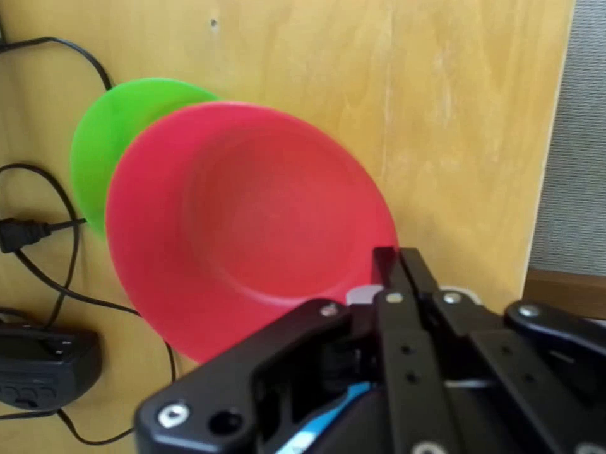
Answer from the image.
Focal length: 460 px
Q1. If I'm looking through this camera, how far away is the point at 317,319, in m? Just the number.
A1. 0.115

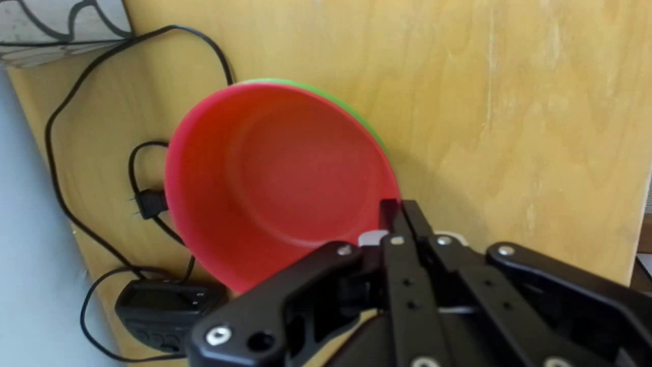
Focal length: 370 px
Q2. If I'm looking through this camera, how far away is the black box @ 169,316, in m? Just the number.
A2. 0.324

